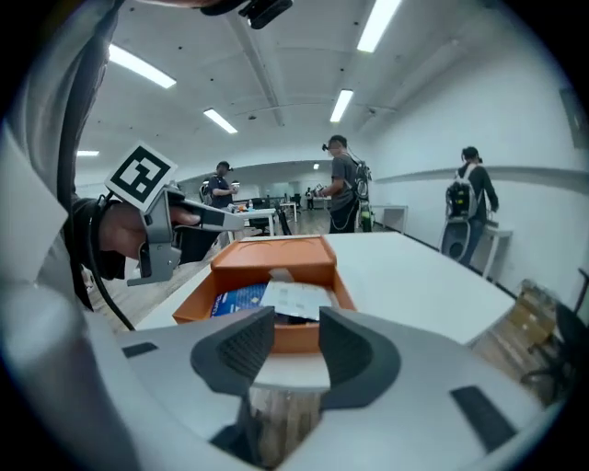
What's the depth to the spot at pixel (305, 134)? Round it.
365 centimeters

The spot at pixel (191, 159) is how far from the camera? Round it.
370 centimeters

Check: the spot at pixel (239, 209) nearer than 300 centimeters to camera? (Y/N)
Y

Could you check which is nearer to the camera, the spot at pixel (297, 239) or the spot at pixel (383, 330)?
the spot at pixel (383, 330)

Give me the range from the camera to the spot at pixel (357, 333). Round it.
6 centimeters

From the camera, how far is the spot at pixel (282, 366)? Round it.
13 centimeters

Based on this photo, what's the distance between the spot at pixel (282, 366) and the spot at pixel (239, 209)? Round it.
253 centimeters

